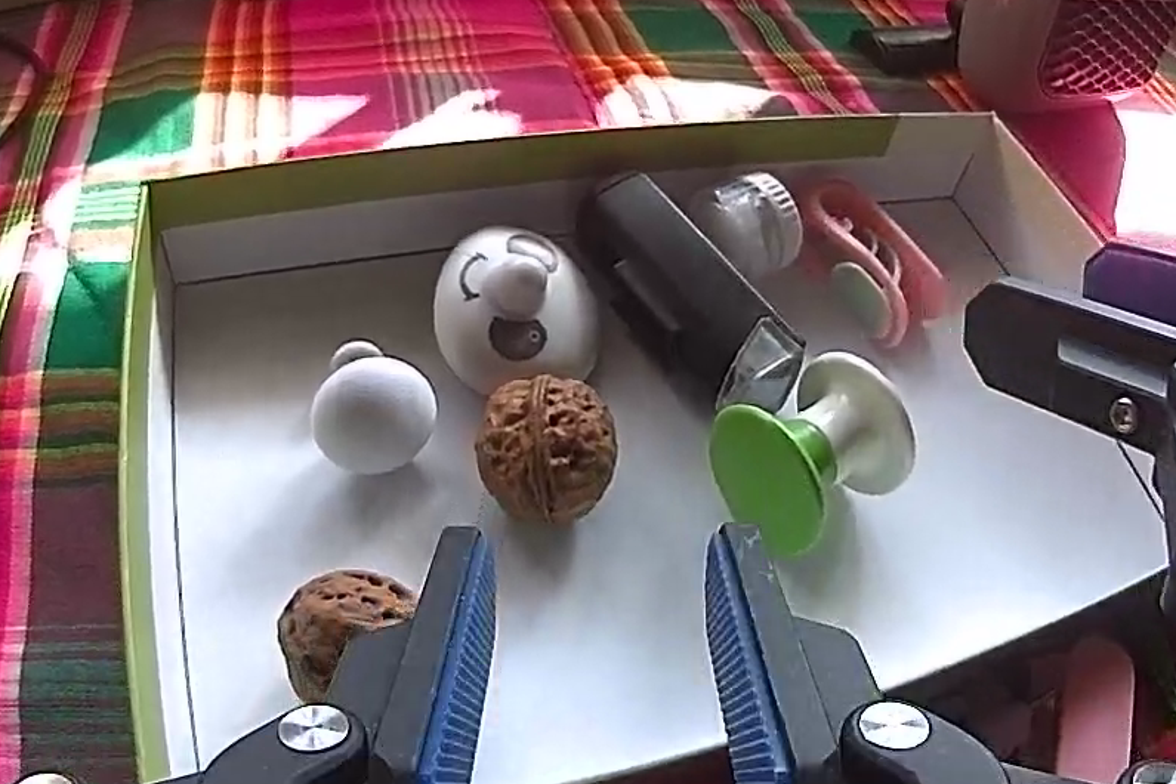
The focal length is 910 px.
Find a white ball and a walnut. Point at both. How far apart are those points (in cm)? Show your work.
White ball: at (370, 413), depth: about 17.5 cm
Walnut: at (542, 447), depth: about 17.3 cm
Offset across the image: about 3.5 cm
Depth offset = 17.5 - 17.3 = 0.2 cm
Total distance = sqrt(offset across the image^2 + depth offset^2) = sqrt(3.5^2 + 0.2^2) = 3.5 cm
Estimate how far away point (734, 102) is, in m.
0.295
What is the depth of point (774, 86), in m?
0.315
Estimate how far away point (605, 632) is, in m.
0.172
